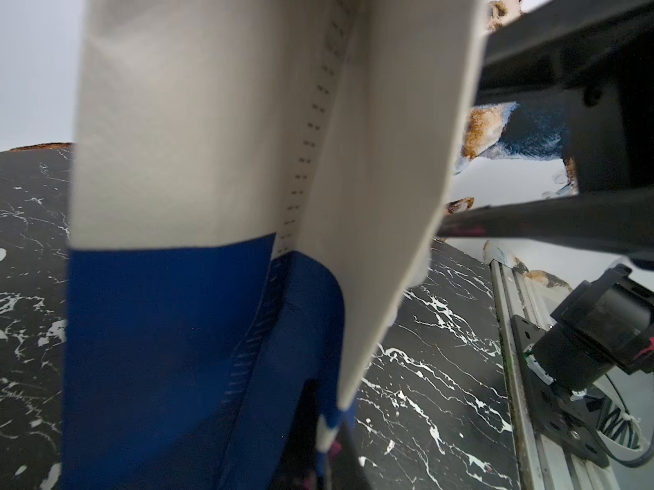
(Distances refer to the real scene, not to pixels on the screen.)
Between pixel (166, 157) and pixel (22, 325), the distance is 0.270 m.
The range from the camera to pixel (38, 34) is 0.356 m.
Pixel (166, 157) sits 0.050 m from the camera.
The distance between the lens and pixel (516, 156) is 0.560 m.
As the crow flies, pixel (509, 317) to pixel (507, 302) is 0.047 m.
